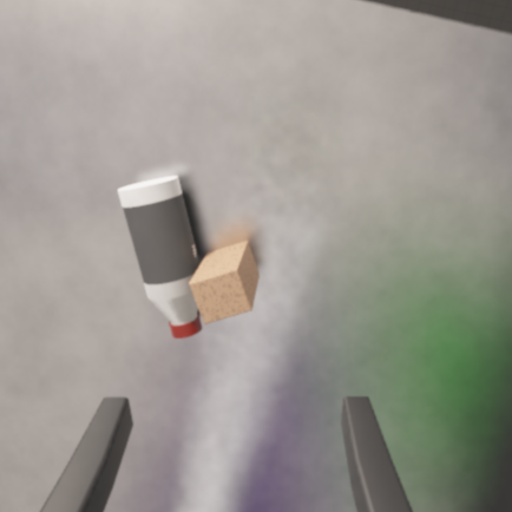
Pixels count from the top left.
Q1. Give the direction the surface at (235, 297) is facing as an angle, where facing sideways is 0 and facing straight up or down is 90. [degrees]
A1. 90 deg

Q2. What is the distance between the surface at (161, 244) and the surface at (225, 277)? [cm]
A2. 7.5 cm

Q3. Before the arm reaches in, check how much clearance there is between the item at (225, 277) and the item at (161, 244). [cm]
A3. 0.5 cm

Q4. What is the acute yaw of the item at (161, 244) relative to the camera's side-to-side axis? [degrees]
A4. 78 deg

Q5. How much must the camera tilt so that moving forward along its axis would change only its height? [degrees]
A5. 16 deg

